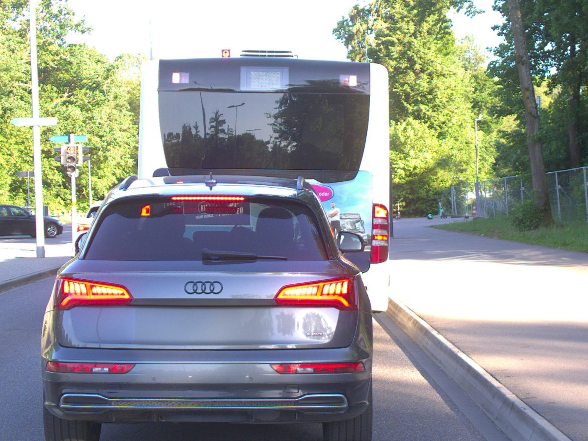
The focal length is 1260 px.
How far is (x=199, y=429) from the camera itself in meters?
6.64

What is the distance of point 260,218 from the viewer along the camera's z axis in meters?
6.83

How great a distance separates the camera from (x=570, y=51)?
4735 centimetres

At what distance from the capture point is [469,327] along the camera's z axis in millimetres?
12948

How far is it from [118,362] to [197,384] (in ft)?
1.47

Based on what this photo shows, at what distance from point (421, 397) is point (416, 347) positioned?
3.00 m

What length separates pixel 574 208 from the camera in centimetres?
4399

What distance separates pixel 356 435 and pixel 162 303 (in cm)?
139

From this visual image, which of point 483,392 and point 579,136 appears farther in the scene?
point 579,136

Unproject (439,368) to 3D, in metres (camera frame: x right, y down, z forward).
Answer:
(1.32, 1.33, 11.40)

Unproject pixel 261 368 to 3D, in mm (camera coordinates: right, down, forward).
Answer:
(-170, 753, 6473)

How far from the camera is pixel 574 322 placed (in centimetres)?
1317

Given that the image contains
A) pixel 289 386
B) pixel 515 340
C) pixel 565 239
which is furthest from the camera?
pixel 565 239

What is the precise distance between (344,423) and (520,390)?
267cm

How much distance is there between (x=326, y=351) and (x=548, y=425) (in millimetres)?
1769

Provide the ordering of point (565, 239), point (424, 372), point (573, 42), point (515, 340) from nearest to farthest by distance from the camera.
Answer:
point (424, 372)
point (515, 340)
point (565, 239)
point (573, 42)

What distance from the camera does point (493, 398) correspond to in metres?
9.10

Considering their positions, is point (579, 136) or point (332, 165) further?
point (579, 136)

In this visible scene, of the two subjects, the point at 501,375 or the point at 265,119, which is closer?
the point at 501,375

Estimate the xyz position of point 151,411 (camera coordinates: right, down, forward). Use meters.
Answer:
(-0.73, 0.98, 6.50)

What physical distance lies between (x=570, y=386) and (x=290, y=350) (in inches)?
124

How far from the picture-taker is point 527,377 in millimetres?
9429

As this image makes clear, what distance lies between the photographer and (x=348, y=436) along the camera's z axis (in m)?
7.08
